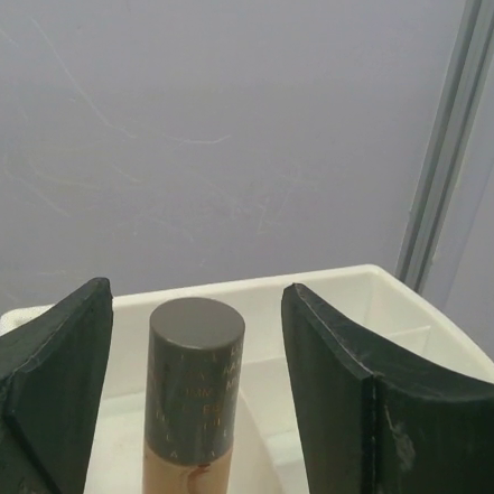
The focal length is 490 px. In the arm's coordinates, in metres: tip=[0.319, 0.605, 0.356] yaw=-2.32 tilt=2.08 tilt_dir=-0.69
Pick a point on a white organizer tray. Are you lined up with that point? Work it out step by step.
White organizer tray: pixel (360, 289)
Spot straight below the gripper: (192, 318)
Gap right in the image ≈ 0.109 m
Gap up in the image ≈ 0.144 m
Image right, in the arm's axes = (cos(yaw), sin(yaw)) = (cos(-2.32), sin(-2.32)) = (-0.681, -0.732)
Image up, in the arm's axes = (-sin(yaw), cos(yaw)) = (0.732, -0.681)
Move = gap right × image right + gap up × image up = 0.109 × (-0.681, -0.732) + 0.144 × (0.732, -0.681) = (0.031, -0.178) m
New position = tip + move = (0.319, 0.605) + (0.031, -0.178) = (0.350, 0.427) m
Distance to move = √(0.031² + (-0.178)²) = 0.181 m
Lined up (within 0.02 m)? 0.181 ≥ 0.02, so no
